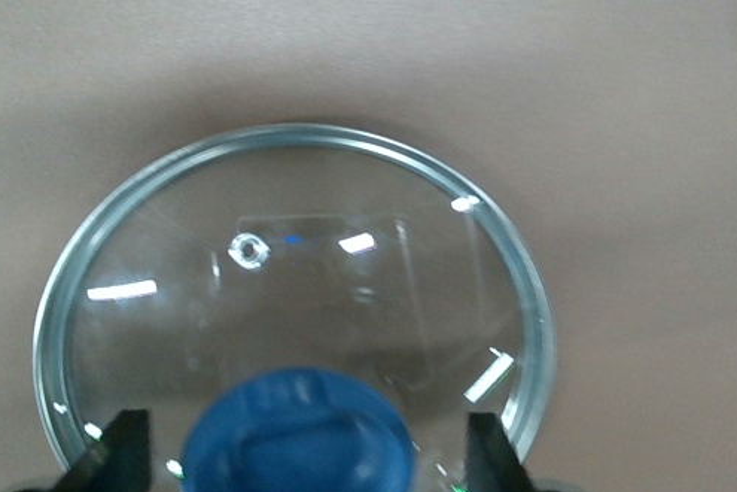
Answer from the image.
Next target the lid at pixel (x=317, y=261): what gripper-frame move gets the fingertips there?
0 millimetres right, 41 millimetres up, 40 millimetres forward
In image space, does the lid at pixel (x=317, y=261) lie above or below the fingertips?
above
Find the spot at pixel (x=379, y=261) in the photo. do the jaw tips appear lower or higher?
lower
